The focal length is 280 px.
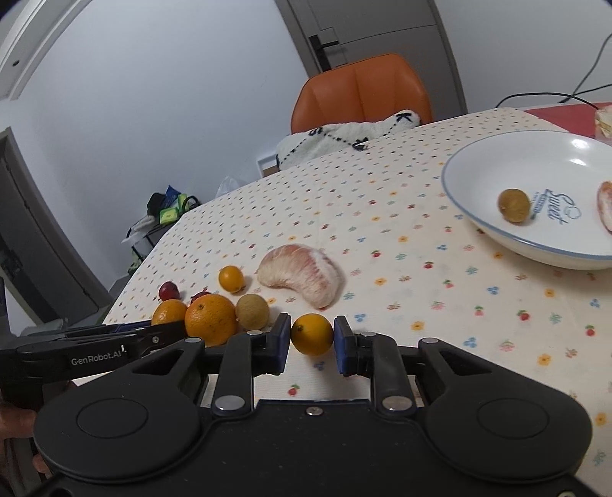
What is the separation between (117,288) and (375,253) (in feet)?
9.619

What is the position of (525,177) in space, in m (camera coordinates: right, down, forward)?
(0.203, -0.072, 0.214)

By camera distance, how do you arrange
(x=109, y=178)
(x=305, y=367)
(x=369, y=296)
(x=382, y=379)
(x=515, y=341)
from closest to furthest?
1. (x=382, y=379)
2. (x=515, y=341)
3. (x=305, y=367)
4. (x=369, y=296)
5. (x=109, y=178)

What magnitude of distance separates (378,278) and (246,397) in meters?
0.160

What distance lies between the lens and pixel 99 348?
0.414 feet

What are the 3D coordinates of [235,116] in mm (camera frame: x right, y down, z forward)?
(-487, -838, 1570)

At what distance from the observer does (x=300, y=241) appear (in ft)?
0.954

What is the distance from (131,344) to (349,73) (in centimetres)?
99.0

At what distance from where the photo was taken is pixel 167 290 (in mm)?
279

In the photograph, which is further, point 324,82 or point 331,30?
point 331,30

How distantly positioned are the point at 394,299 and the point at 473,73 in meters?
1.630

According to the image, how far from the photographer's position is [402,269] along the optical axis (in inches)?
7.99

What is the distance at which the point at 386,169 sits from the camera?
1.168 feet

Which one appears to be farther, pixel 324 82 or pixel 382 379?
pixel 324 82

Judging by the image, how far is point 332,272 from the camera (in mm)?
213

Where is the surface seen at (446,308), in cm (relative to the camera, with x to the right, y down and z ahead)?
(8.1, 3.4, 16.1)

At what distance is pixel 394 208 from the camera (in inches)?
10.77

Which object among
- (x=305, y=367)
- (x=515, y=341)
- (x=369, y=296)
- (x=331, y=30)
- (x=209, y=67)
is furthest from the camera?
(x=209, y=67)

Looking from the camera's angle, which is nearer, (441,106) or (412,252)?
(412,252)

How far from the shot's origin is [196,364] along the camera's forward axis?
3.07 inches

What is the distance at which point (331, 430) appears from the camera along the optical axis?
4.9 cm

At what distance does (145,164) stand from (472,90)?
2194 millimetres

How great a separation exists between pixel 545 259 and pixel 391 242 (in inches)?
5.07
